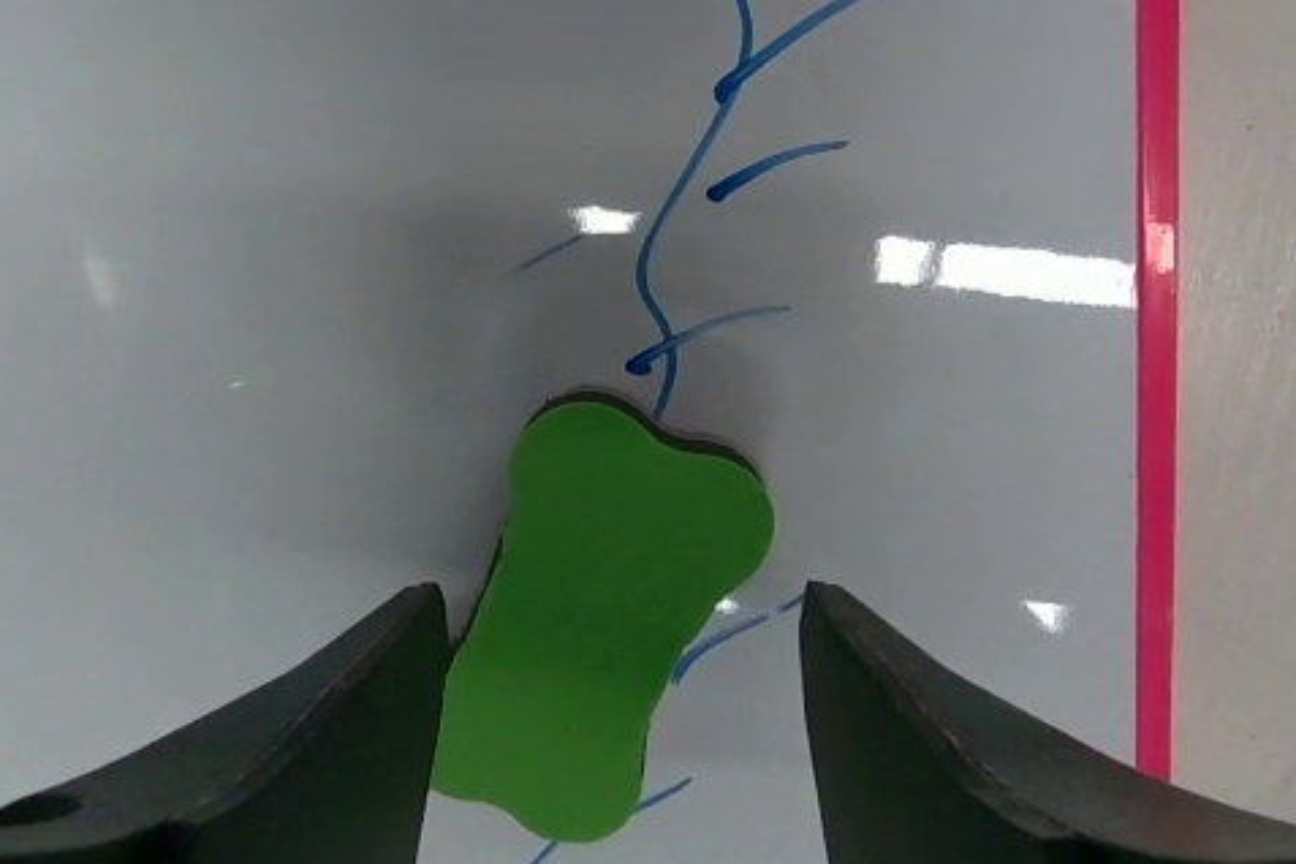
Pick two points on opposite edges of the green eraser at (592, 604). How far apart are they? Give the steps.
Actual size ≈ 6.9 cm
Edges: (499, 808), (671, 432)
Apparent size = sqrt((671 - 499)^2 + (808 - 432)^2) = 413 px
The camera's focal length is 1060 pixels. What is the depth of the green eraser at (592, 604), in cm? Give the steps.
Depth = focal length * actual size / apparent size = 1060 * 6.9 / 413 = 17.7 cm
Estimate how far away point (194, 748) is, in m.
0.09
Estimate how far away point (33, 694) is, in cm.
19.9
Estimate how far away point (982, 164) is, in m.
0.16
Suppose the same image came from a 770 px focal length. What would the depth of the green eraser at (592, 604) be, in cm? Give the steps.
Depth = focal length * actual size / apparent size = 770 * 6.9 / 413 = 12.9 cm
